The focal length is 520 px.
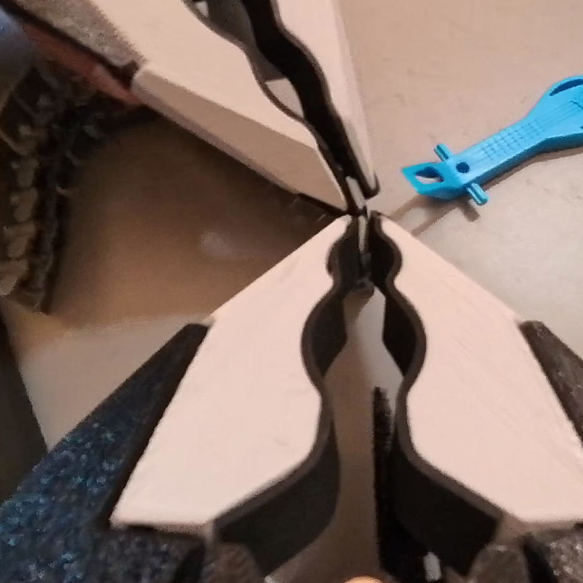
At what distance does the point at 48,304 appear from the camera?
0.19 metres

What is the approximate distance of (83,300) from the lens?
19.0 cm

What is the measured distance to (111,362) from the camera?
18.0 cm

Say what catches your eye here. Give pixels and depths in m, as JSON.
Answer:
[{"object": "grey toothed track", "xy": [24, 193], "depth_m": 0.188}]

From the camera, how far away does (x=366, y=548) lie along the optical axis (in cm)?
14.7

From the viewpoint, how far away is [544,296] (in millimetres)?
164

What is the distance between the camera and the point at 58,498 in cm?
7.3

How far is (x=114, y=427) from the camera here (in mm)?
81

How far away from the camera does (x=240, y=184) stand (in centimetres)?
19.7
